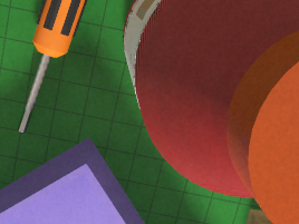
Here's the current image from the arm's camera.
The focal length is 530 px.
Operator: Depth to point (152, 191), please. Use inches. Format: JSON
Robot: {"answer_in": 9}
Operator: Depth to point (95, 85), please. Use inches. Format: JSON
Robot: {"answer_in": 9}
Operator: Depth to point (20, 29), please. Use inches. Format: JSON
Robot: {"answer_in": 9}
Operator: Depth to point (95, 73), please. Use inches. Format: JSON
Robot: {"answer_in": 9}
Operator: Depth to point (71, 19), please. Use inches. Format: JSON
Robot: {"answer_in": 8}
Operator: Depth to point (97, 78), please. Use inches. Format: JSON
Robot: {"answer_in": 9}
